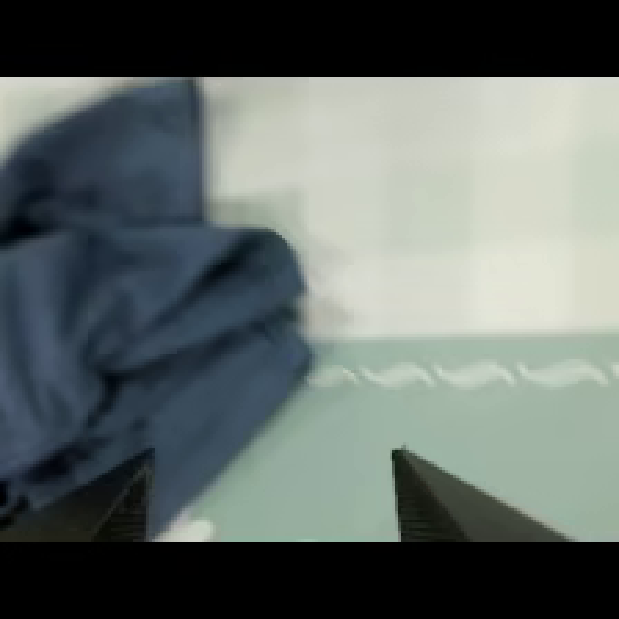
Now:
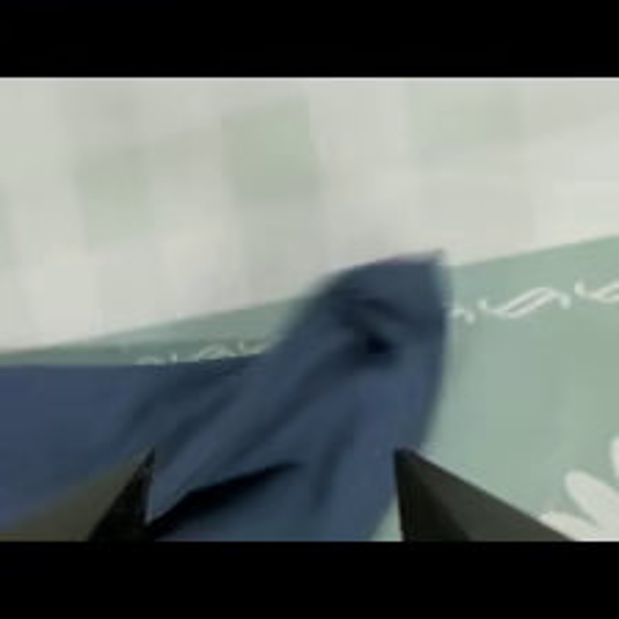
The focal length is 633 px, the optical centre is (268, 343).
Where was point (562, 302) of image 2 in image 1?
out of view
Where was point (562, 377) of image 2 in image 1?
out of view
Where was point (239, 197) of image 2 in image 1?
[386, 226]
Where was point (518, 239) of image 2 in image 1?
out of view
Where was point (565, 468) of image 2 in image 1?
out of view
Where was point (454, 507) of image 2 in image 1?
on the gripper
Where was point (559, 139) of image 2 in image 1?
out of view
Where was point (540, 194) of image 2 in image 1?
out of view
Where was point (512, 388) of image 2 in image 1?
out of view
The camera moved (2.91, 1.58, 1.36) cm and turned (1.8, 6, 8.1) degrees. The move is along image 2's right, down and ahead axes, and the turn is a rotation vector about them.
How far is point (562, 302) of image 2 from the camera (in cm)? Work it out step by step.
Same point in image 1: out of view, so can't triangulate
Estimated depth ≈ 24.9 cm
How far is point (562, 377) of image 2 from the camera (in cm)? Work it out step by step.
Same point in image 1: out of view, so can't triangulate
Estimated depth ≈ 25.3 cm
